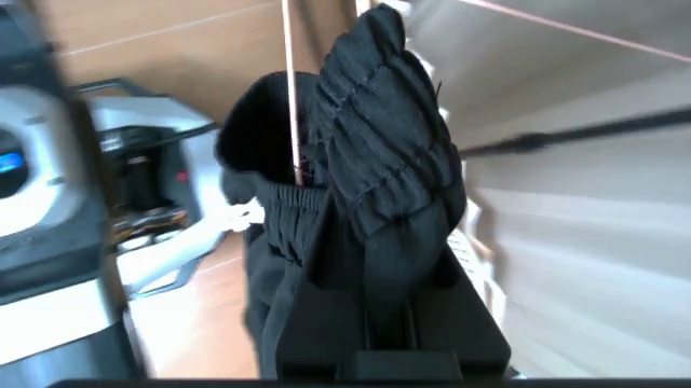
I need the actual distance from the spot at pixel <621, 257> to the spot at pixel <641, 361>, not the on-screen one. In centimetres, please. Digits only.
25.7

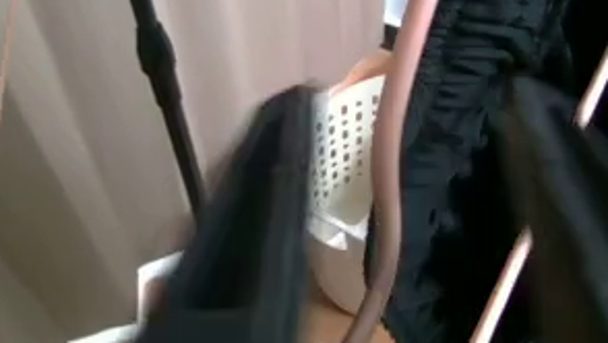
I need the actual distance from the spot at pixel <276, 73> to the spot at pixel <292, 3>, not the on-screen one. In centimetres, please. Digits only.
14.2

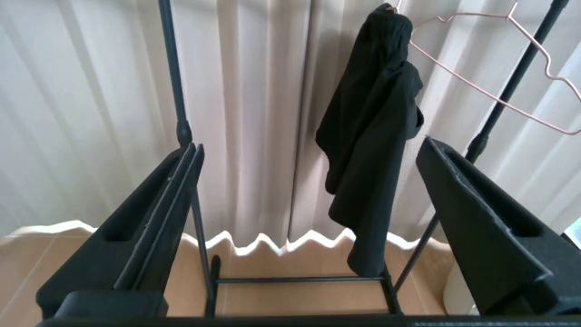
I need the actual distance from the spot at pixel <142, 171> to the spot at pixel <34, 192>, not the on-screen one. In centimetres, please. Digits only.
57.2

